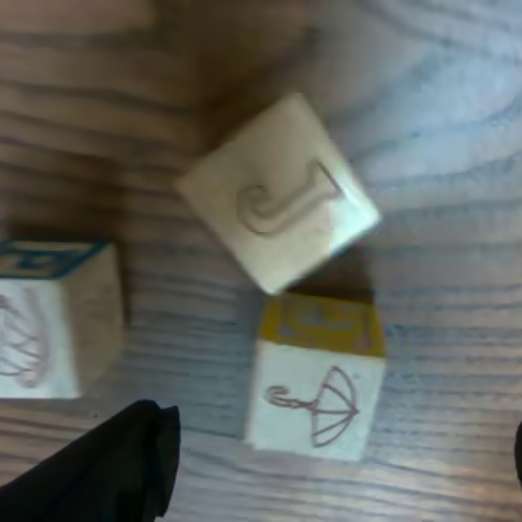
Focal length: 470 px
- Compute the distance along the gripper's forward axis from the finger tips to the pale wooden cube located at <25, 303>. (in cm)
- 1.5 cm.
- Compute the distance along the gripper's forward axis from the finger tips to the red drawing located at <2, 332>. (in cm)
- 1.4 cm.
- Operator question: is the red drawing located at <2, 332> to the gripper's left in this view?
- Yep.
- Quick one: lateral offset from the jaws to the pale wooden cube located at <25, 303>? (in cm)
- Left: 6.5 cm.
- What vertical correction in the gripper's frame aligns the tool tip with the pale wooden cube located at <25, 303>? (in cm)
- Up: 2.0 cm.
